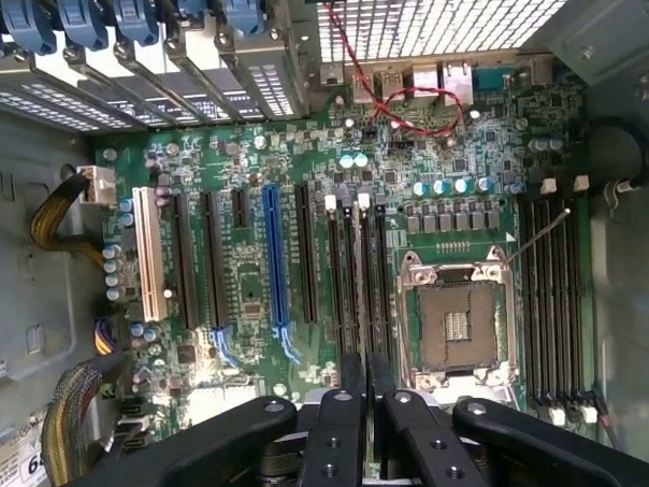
**The spot at pixel (234, 14) is it farther from camera than the spot at pixel (471, 159)?
(A) Yes
(B) No**
B

**Which of the spot at pixel (226, 245) and the spot at pixel (28, 254) is at the front, depth-wise?
(A) the spot at pixel (226, 245)
(B) the spot at pixel (28, 254)**
B

**What's the camera's distance to the spot at pixel (525, 218)?
(A) 5.9 in
(B) 1.7 in
(C) 10.8 in
(D) 3.2 in**
C

**The spot at pixel (372, 337) closer than 20 in to the lens?
(A) Yes
(B) No**
A

